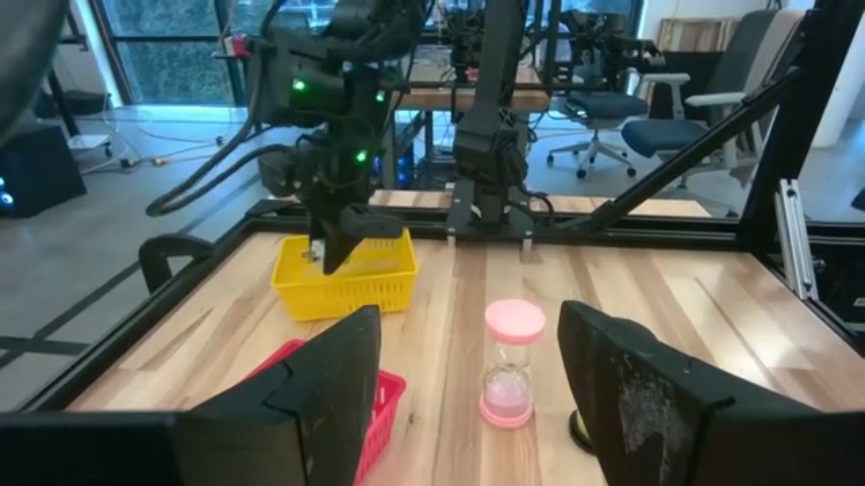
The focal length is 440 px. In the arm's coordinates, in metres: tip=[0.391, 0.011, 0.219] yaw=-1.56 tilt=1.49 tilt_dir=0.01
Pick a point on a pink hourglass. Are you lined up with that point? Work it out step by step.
Pink hourglass: at (512, 365)
Where the gripper would land if it went straight down: below the image
Offset right in the image ≈ 0.047 m
Offset up in the image ≈ 0.179 m
Image right, in the arm's axes = (cos(yaw), sin(yaw)) = (cos(-1.56), sin(-1.56)) = (0.011, -1.000)
Image up, in the arm's axes = (-sin(yaw), cos(yaw)) = (1.000, 0.011)
Move = offset right * image right + offset up * image up = 0.047 * (0.011, -1.000) + 0.179 * (1.000, 0.011) = (0.180, -0.045) m
Target = tip + move = (0.391, 0.011) + (0.180, -0.045) = (0.571, -0.034) m
Length of the move = sqrt(0.180^2 + (-0.045)^2) = 0.186 m
Lined up (within 0.02 m)? 0.186 >= 0.02, so no
